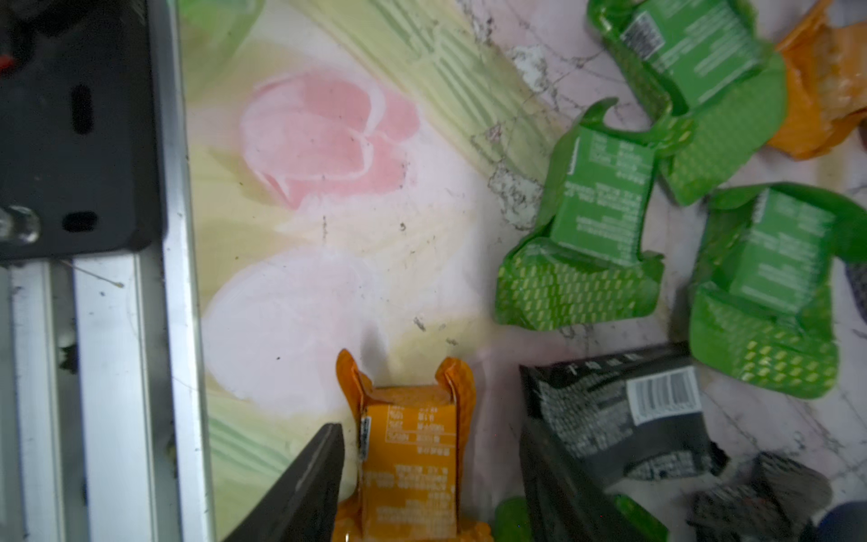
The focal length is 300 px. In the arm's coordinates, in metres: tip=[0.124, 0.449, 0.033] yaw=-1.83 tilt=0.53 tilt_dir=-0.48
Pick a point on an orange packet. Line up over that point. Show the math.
Orange packet: pixel (407, 460)
Spot straight below the gripper: (430, 436)
Error right in the picture ≈ -0.007 m
Error up in the picture ≈ -0.007 m
Picture right, in the arm's axes = (cos(yaw), sin(yaw)) = (cos(-1.83), sin(-1.83)) = (-0.256, -0.967)
Picture up, in the arm's axes = (-sin(yaw), cos(yaw)) = (0.967, -0.256)
Move = error right * picture right + error up * picture up = -0.007 * (-0.256, -0.967) + (-0.007) * (0.967, -0.256) = (-0.005, 0.009) m
Goal = tip + move = (0.124, 0.449) + (-0.005, 0.009) = (0.119, 0.458) m
Length of the move = sqrt((-0.005)^2 + 0.009^2) = 0.010 m
Lined up to begin with (within 0.02 m)? 0.010 < 0.02, so yes
